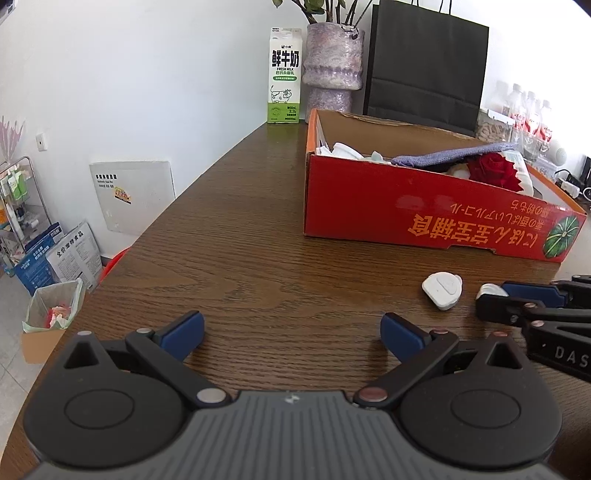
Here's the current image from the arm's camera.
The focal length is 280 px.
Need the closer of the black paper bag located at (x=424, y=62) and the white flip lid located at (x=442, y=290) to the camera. The nearer one is the white flip lid.
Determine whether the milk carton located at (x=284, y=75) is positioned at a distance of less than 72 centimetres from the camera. Yes.
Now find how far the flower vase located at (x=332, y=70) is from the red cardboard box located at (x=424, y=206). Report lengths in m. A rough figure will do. Close to 0.43 metres.
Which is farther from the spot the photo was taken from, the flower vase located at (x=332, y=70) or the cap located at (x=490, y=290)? It would be the flower vase.
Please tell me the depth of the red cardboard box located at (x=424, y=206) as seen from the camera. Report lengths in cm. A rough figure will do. Its depth is about 20 centimetres.
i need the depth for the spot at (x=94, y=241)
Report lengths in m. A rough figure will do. Estimated at 1.11 metres.
